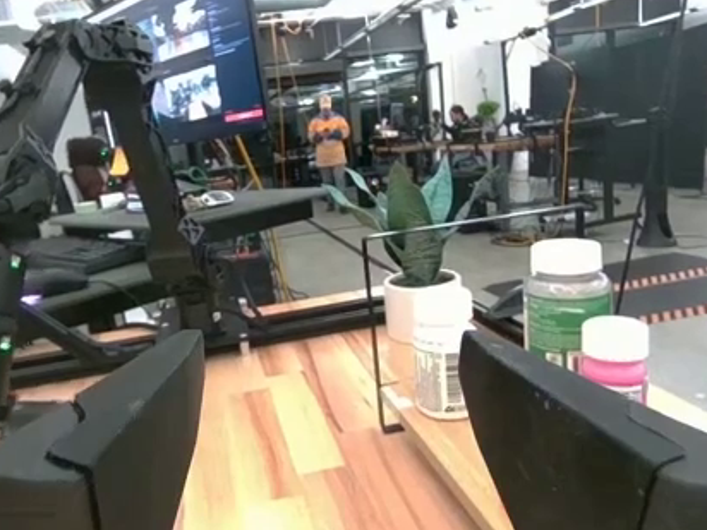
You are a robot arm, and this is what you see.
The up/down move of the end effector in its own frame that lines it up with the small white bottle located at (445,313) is 0.126 m down.
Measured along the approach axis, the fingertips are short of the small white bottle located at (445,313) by 0.268 m.
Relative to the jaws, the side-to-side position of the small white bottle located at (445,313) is 0.105 m right.
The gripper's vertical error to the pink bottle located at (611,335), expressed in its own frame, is 0.115 m down.
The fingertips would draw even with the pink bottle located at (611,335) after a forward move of 0.214 m.
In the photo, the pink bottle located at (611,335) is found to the right of the gripper.
